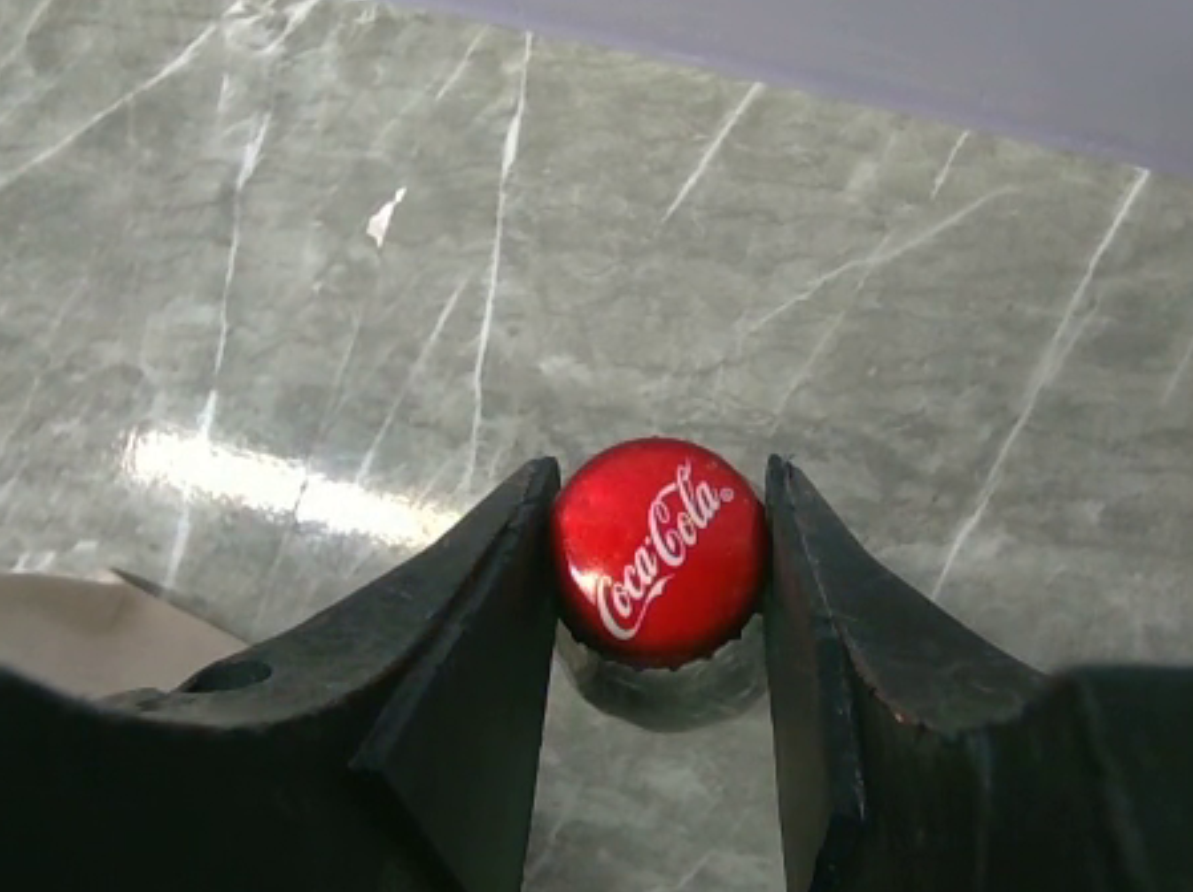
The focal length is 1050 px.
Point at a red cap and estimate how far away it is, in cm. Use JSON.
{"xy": [657, 521], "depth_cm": 12.5}
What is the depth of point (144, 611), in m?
0.355
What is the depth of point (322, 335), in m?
0.384
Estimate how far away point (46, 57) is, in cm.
41.1
